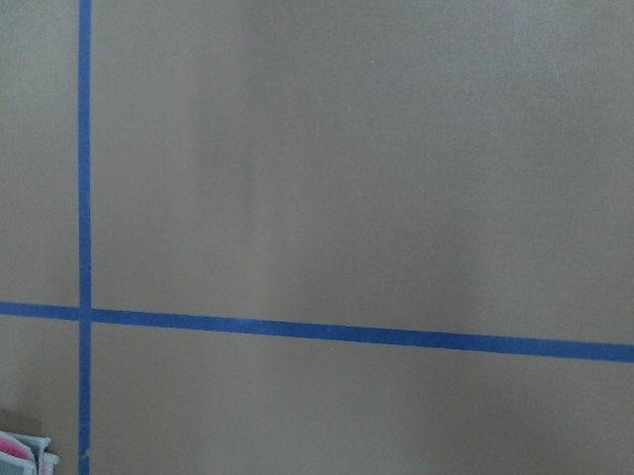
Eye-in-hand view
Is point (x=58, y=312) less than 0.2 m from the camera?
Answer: no
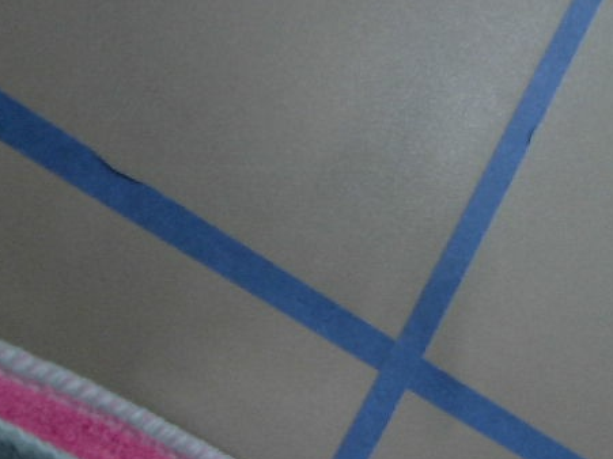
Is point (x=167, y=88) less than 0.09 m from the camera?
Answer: no
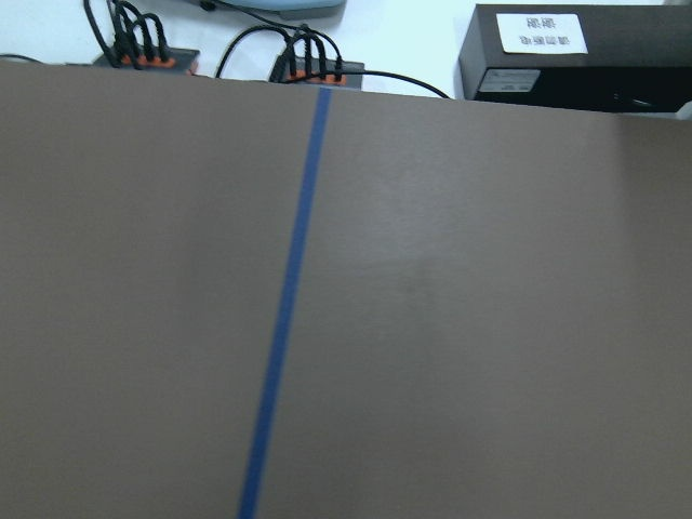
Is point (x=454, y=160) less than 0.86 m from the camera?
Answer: yes
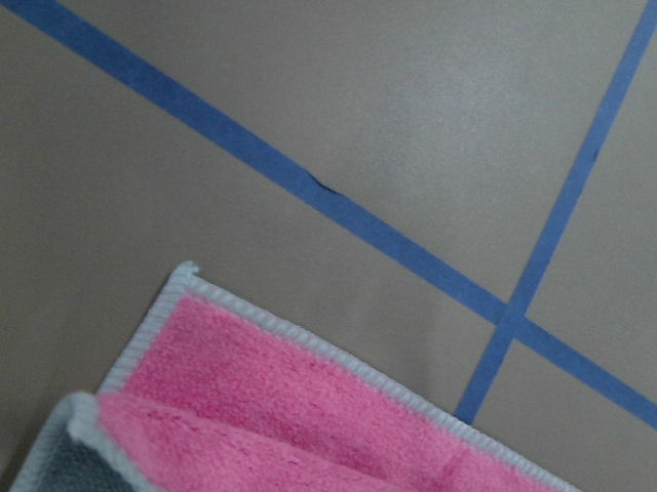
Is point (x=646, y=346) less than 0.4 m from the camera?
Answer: yes
